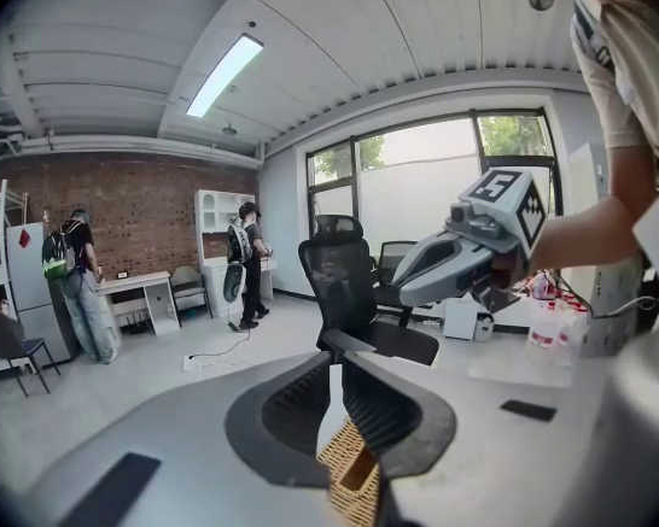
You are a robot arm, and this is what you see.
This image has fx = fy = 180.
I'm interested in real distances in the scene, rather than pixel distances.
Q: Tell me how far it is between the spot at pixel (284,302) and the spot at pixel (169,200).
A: 2.52 metres
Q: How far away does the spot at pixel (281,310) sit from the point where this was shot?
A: 2.74 metres
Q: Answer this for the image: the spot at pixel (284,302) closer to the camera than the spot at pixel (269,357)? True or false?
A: False
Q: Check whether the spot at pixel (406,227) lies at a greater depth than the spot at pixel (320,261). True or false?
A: True
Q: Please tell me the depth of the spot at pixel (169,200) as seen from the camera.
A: 2.21 metres
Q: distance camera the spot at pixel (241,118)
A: 2.12 metres
